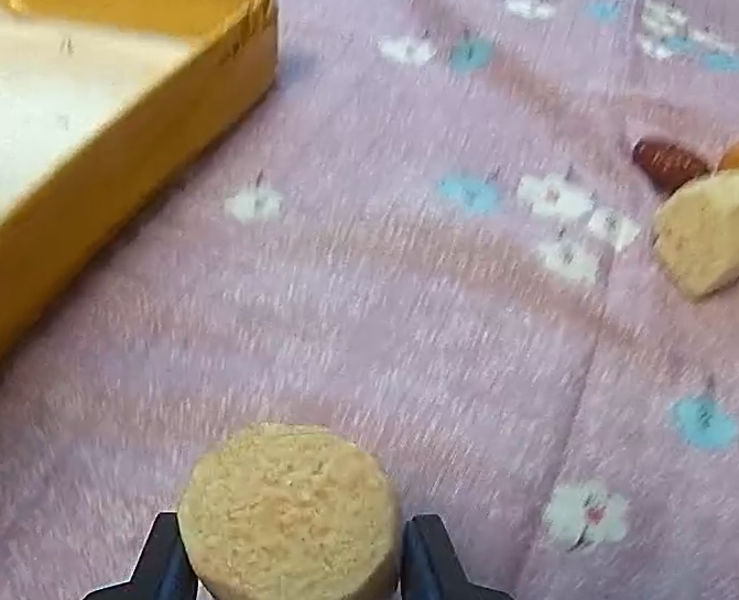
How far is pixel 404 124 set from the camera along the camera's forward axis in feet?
0.820

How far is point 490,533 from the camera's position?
0.479 feet

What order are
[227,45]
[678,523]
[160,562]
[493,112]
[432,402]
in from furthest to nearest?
[493,112] > [227,45] > [432,402] > [678,523] > [160,562]

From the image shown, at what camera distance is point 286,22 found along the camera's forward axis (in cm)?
31.3

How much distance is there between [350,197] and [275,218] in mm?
26

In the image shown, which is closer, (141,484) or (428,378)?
(141,484)

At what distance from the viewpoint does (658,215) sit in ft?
0.651

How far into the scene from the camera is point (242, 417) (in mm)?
166

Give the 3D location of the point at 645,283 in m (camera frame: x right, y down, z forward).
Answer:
(0.085, -0.006, 0.195)

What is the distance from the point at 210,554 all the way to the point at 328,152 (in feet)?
0.555

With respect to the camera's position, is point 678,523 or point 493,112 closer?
point 678,523

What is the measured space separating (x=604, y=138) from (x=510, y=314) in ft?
0.319

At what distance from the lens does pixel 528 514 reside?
14.9 cm

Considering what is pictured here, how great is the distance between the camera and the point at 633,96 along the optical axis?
0.263m

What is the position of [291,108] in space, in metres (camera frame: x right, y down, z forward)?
(-0.030, -0.076, 0.260)

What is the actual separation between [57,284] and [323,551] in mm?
131

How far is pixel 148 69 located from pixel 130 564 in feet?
0.720

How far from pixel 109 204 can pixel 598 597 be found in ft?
0.574

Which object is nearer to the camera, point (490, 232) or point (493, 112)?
point (490, 232)

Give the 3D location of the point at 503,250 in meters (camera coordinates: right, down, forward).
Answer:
(0.041, -0.015, 0.204)

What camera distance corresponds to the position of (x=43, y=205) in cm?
17.1

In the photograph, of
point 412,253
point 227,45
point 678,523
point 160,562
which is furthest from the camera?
point 227,45

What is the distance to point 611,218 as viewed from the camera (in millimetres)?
213
